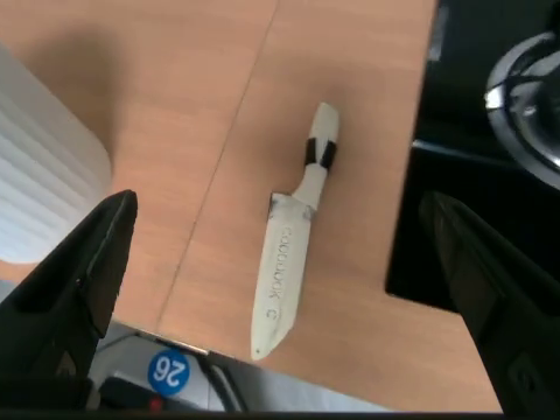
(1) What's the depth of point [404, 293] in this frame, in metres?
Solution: around 0.386 metres
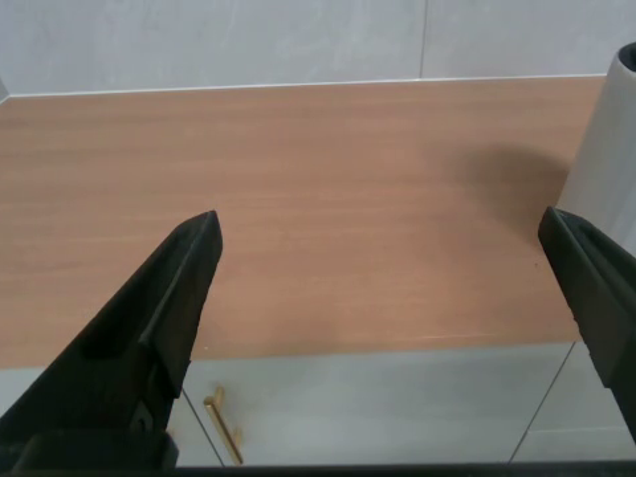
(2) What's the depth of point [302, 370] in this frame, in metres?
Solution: around 0.416 metres
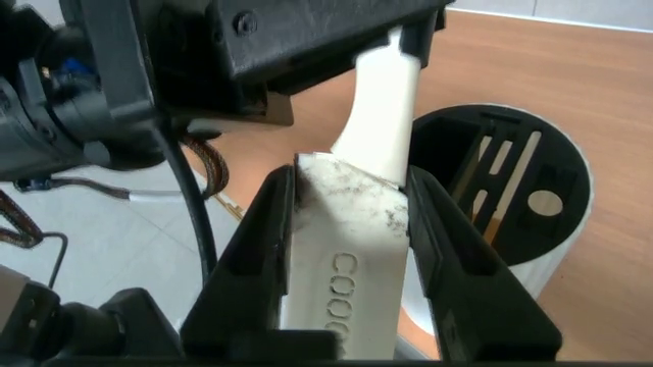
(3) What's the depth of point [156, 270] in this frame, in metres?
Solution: around 1.267 metres
